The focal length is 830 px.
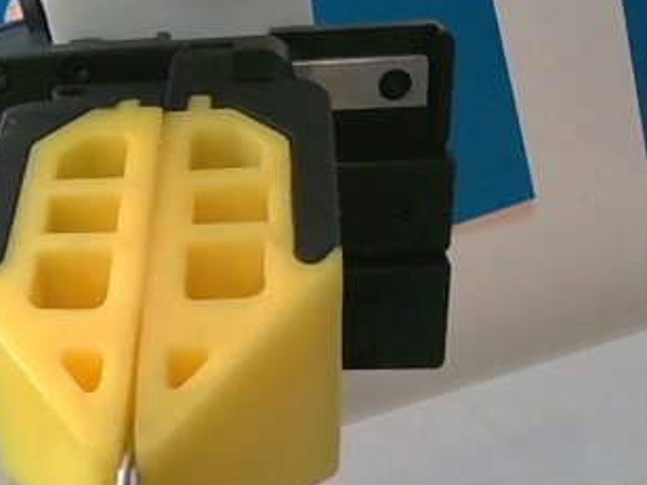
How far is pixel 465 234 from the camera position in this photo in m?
0.82

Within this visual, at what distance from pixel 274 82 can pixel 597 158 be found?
0.73 meters

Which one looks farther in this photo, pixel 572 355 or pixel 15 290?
pixel 572 355

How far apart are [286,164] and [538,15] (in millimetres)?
697

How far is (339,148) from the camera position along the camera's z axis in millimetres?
161

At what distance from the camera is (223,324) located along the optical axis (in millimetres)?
96

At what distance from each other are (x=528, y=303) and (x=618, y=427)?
184 millimetres

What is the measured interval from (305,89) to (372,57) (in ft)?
0.10

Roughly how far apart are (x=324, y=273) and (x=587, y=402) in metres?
0.68

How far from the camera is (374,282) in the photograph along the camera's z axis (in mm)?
163

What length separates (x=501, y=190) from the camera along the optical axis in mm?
810

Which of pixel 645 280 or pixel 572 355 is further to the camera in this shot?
pixel 645 280

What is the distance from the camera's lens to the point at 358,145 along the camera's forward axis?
161mm

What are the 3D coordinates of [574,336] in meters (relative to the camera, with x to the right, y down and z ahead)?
(0.248, 0.096, 0.879)

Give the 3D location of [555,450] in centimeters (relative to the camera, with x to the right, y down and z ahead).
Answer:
(18.0, 16.5, 68.7)

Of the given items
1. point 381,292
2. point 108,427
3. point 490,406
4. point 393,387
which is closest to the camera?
point 108,427

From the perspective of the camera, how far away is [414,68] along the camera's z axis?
0.515 feet

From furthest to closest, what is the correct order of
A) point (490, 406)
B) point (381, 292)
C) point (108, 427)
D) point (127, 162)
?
1. point (490, 406)
2. point (381, 292)
3. point (127, 162)
4. point (108, 427)

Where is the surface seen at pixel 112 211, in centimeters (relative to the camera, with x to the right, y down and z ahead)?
(-2.9, -0.4, 11.1)

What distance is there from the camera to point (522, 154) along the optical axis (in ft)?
2.63

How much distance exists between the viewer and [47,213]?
0.11m

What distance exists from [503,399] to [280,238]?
2.268ft

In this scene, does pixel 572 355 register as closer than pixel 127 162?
No
